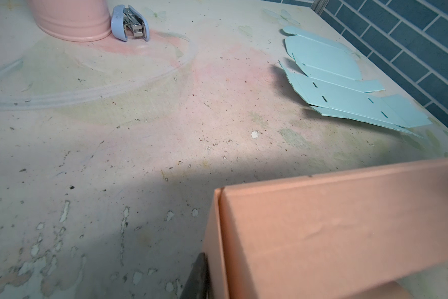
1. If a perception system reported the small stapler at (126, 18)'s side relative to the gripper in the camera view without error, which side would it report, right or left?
left
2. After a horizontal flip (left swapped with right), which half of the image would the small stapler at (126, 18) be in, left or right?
right
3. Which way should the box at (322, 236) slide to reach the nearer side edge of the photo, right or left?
right
